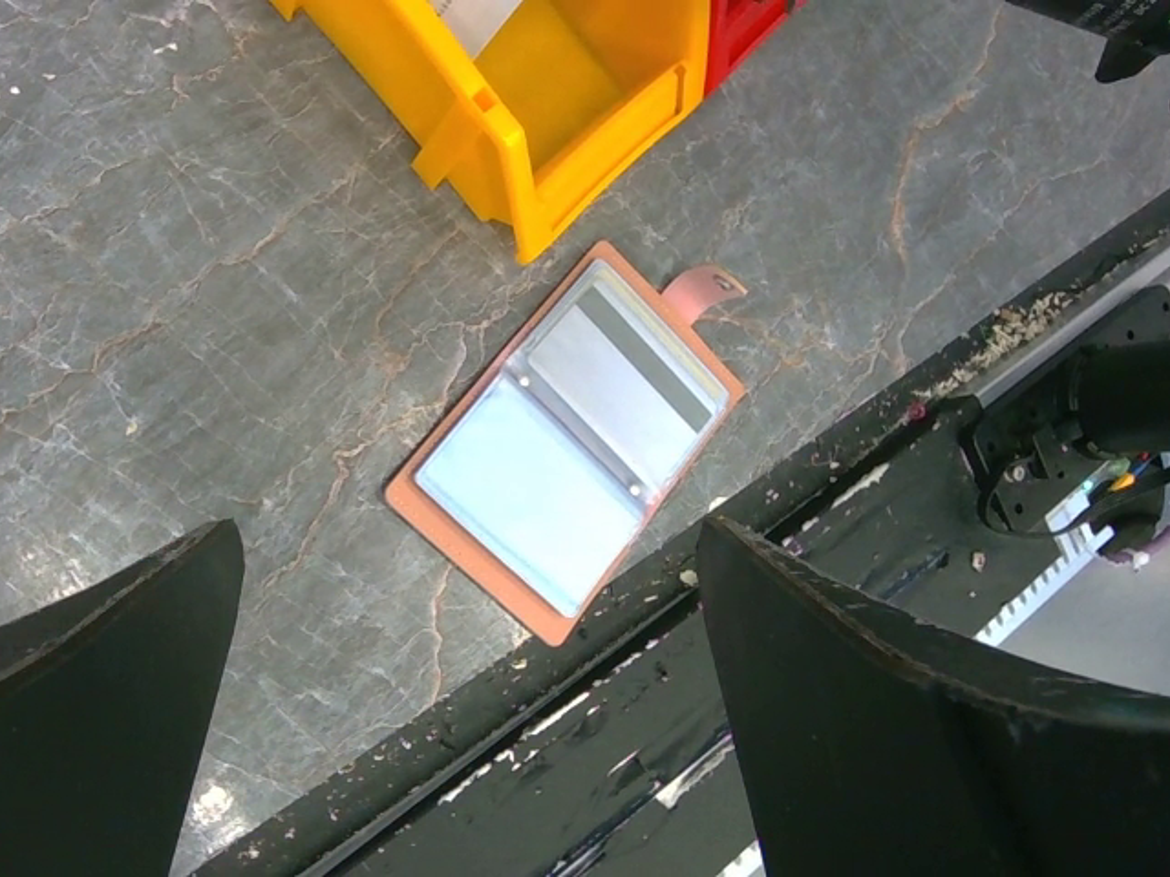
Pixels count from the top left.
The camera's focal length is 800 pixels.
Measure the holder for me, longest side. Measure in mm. 178
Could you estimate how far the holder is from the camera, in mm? 337
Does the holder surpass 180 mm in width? no
